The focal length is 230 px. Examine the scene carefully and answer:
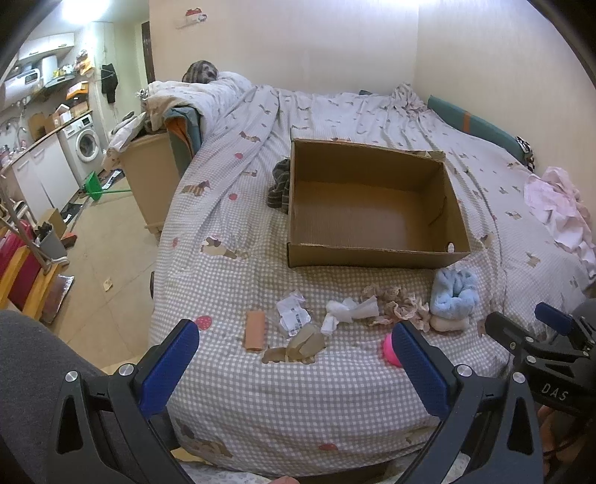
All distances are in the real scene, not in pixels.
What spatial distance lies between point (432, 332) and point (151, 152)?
101.0 centimetres

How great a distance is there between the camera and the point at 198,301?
1.000ft

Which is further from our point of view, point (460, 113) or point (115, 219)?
point (115, 219)

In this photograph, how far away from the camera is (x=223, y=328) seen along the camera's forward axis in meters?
0.282

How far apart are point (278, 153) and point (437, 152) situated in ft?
1.534

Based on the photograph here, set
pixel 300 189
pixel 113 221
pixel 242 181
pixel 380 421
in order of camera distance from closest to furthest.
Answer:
pixel 380 421, pixel 300 189, pixel 242 181, pixel 113 221

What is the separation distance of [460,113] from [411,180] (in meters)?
1.253

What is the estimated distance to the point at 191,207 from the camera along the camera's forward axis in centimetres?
47.2

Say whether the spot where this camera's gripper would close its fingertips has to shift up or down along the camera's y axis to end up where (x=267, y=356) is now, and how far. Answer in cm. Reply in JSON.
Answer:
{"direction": "down", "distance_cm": 8.7}

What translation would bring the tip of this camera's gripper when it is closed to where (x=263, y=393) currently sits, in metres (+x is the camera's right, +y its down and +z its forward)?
(-0.034, 0.118, 0.084)

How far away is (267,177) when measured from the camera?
55.6 cm

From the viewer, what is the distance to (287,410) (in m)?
0.205

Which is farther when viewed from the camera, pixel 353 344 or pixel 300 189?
pixel 300 189

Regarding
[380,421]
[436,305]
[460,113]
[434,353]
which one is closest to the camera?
[434,353]

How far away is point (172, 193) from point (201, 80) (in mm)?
626

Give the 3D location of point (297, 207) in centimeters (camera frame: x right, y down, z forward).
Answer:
(0.3, -8.5, 41.4)

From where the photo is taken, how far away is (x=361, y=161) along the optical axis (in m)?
0.373

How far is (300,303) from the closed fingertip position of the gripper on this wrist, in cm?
17.9

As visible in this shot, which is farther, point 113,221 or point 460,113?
point 113,221

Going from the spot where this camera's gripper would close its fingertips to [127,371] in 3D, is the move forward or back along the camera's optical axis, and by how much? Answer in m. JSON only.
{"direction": "back", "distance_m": 0.071}

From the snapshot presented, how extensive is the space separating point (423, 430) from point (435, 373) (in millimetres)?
267

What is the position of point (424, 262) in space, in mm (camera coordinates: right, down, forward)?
(197, 14, 312)

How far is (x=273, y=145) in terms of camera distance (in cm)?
71.1

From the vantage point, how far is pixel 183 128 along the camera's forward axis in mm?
498

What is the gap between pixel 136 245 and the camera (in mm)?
1089

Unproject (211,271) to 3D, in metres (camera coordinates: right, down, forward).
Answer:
(-0.132, 0.028, 0.343)

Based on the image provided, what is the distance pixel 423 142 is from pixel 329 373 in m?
1.000
